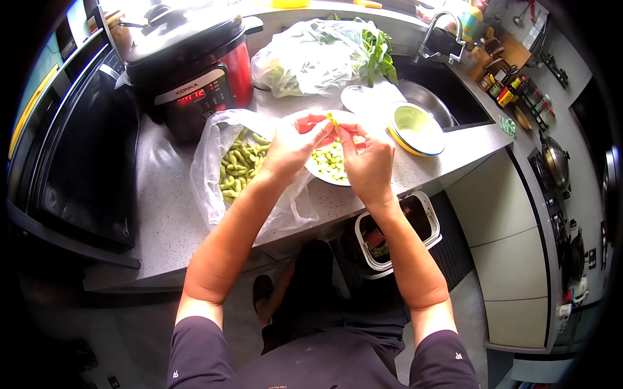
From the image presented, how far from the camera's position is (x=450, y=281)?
3.657 feet

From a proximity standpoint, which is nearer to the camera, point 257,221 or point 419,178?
point 257,221

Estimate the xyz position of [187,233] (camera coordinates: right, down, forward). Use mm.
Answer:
(-248, 72, 332)

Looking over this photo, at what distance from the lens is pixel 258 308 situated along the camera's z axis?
852 millimetres

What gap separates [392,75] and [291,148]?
1.829 ft

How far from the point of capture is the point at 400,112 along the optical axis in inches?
17.07

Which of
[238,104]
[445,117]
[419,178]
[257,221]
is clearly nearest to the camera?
[257,221]

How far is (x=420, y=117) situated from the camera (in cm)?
43.5

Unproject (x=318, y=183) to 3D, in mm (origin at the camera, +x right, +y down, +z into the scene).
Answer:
(9, -27, 398)

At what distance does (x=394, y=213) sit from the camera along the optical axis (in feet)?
0.922

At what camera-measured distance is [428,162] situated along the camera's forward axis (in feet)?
1.473

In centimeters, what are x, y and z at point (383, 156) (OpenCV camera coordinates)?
(9.4, -5.5, 25.5)

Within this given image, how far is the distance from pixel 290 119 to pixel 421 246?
0.983 feet

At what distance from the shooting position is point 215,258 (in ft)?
0.858

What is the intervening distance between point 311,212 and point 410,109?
14.10 inches

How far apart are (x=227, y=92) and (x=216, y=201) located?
205 millimetres

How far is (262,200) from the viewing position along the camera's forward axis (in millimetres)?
278

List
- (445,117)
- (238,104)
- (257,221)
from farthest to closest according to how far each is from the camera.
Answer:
(445,117) → (238,104) → (257,221)

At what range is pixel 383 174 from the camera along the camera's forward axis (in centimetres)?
26.8

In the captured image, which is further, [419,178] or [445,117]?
[445,117]

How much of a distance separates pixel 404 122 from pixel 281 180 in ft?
1.204

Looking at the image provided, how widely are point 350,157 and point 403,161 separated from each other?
0.223 m
